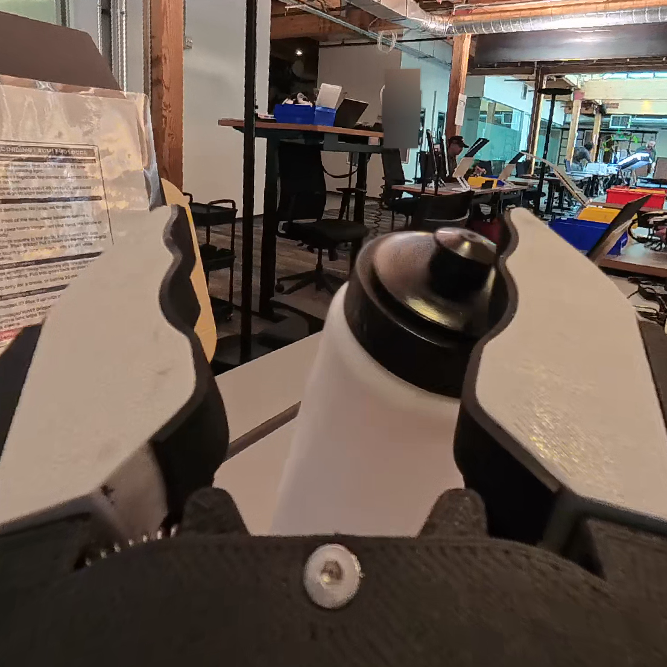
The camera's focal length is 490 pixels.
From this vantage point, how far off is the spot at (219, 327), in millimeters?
The depth is 2924mm.
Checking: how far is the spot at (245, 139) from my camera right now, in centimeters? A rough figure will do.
Approximately 206cm.
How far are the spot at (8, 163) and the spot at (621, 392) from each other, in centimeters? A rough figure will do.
Somewhere around 50cm.
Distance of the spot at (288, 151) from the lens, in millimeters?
Depth: 3101mm.
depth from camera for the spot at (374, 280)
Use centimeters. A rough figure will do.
13cm from the camera.
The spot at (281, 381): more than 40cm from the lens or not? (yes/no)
yes
